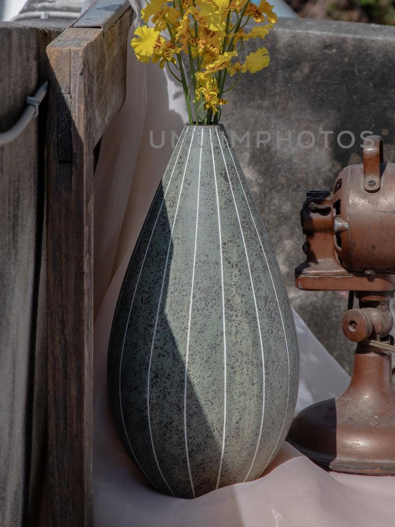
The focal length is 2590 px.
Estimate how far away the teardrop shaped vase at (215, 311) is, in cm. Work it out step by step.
Opposite edges: (192, 123), (192, 499)
Physical span ~ 38.1 cm
Apparent span = 499 - 123 = 376 px
Depth = focal length * physical span / apparent span = 2590 * 38.1 / 376 = 262.4 cm
